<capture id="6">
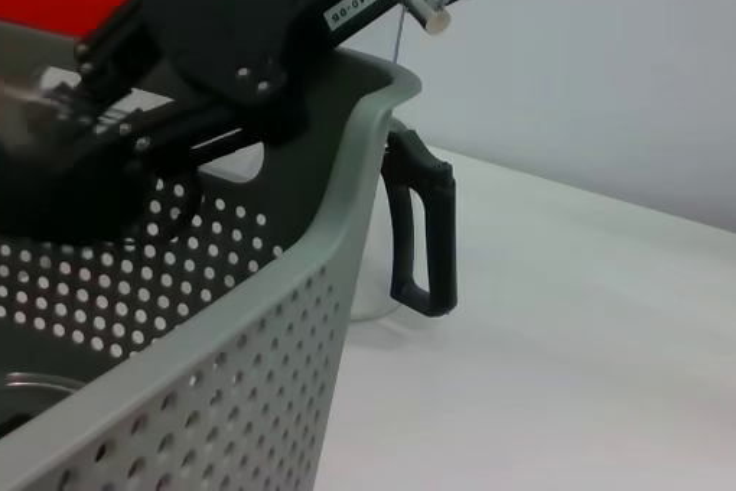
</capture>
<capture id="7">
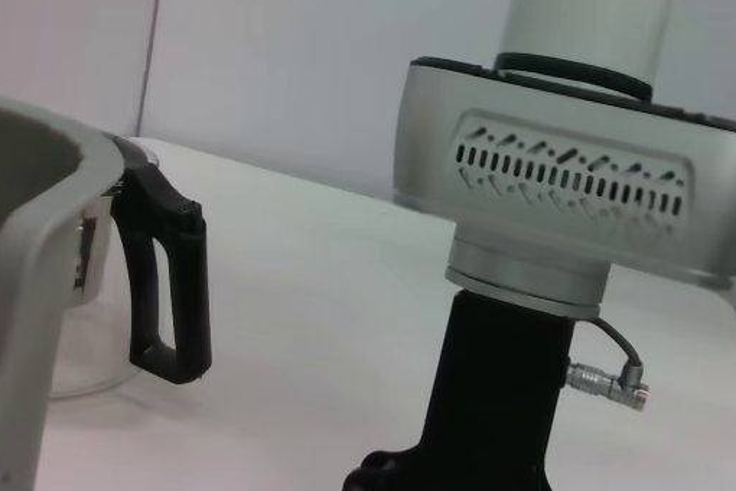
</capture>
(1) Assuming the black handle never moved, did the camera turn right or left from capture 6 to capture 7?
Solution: Right
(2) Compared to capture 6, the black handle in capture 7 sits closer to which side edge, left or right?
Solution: Left
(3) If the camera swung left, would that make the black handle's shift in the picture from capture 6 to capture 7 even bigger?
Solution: No
